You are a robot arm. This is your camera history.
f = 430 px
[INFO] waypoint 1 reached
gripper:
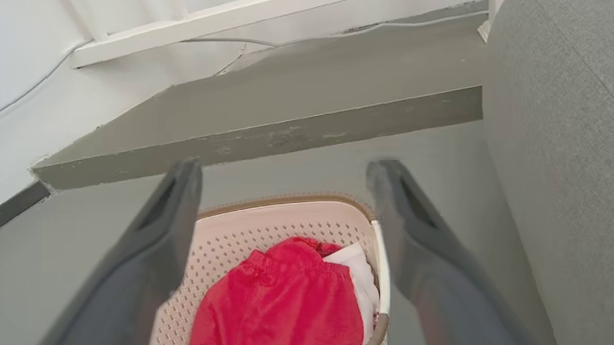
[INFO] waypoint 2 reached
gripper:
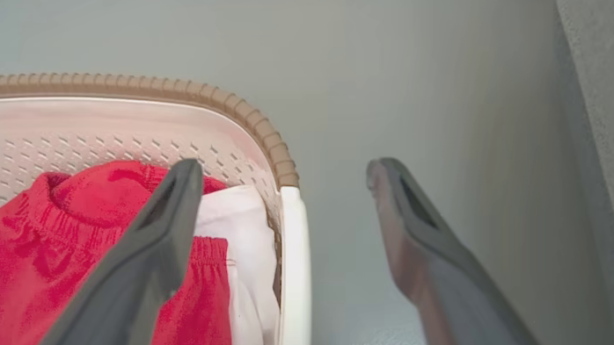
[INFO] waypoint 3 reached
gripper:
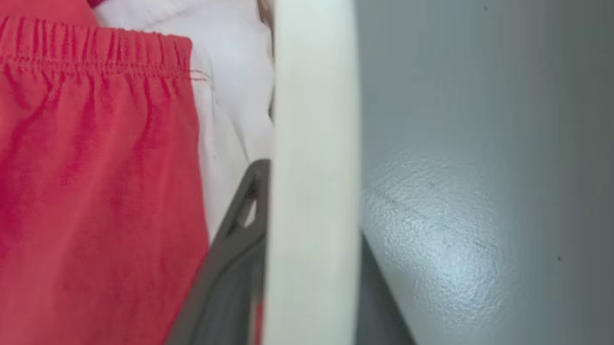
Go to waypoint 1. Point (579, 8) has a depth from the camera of 0.369m.
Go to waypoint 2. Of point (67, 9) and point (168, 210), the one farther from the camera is point (67, 9).
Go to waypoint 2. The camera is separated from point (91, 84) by 0.214m.
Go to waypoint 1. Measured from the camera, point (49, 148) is 0.920m away.
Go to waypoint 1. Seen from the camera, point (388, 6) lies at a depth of 0.996m.
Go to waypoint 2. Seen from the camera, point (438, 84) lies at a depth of 0.361m.
